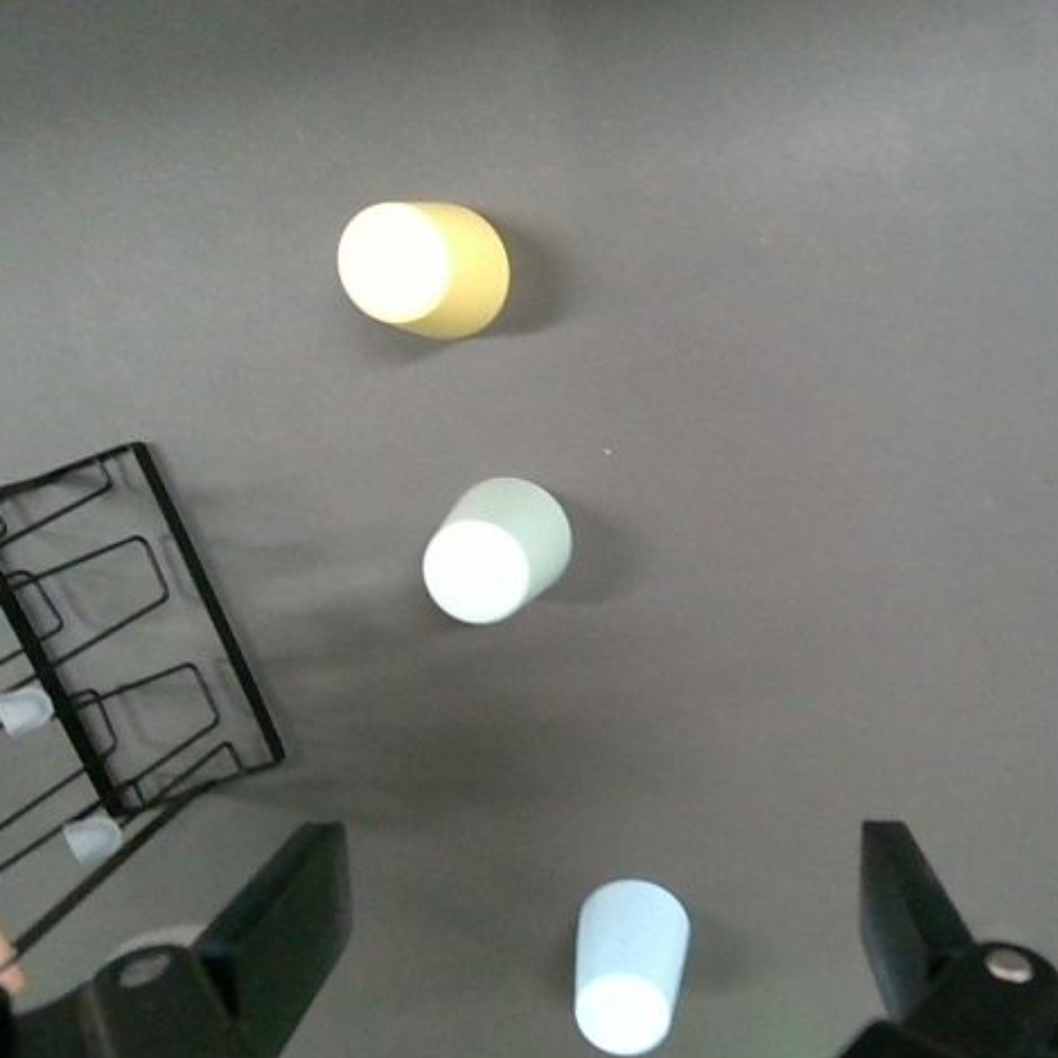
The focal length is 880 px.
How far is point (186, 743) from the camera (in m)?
0.54
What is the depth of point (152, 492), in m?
0.54
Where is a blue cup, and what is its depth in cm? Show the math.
Location: (635, 964)
Opposite edges: (577, 966), (685, 971)
Apparent size = sqrt((685 - 577)^2 + (971 - 966)^2) = 108 px
Physical size ≈ 7.0 cm
Distance = focal length * physical size / apparent size = 880 * 7.0 / 108 = 57.0 cm
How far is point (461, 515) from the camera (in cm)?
46.9
